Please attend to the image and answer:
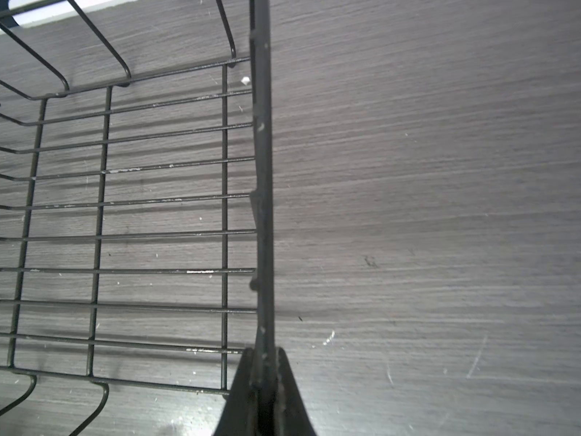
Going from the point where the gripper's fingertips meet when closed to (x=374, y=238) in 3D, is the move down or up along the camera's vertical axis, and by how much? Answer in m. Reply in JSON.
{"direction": "up", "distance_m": 0.037}

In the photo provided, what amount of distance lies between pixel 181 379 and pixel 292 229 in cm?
14.2

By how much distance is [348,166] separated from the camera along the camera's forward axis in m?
0.195

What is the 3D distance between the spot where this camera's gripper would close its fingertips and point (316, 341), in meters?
0.097

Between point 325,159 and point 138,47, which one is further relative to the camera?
point 138,47

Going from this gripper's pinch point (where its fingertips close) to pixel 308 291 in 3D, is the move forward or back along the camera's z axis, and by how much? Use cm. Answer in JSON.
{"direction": "forward", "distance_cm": 9.2}

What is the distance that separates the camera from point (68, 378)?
0.626ft

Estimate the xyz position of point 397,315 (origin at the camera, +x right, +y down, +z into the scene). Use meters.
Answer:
(0.073, 0.064, 0.178)

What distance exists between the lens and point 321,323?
0.181 meters

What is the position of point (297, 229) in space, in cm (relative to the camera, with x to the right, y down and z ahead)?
(0.4, 0.9, 19.2)

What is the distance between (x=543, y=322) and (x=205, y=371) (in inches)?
9.03

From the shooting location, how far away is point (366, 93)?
0.202m

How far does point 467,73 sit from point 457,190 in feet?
0.275

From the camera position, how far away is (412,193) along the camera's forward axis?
188mm

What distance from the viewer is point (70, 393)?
0.190 meters

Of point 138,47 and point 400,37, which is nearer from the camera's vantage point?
point 400,37

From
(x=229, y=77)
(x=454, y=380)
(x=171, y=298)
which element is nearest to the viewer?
(x=454, y=380)

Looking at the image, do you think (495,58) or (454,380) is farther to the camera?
(495,58)

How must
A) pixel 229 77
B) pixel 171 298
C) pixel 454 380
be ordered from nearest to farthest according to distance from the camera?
pixel 454 380
pixel 171 298
pixel 229 77

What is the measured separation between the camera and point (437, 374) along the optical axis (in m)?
0.171

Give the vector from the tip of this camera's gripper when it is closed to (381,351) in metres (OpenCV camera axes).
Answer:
(0.074, 0.035, 0.082)

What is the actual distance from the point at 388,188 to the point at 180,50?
0.224 metres

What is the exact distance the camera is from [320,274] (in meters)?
0.186

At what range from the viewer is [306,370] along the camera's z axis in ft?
0.583

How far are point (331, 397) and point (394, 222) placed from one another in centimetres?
12.4

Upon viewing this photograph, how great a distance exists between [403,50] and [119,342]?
0.323 metres

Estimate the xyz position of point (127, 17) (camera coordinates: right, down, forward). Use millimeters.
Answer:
(-171, -197, 238)
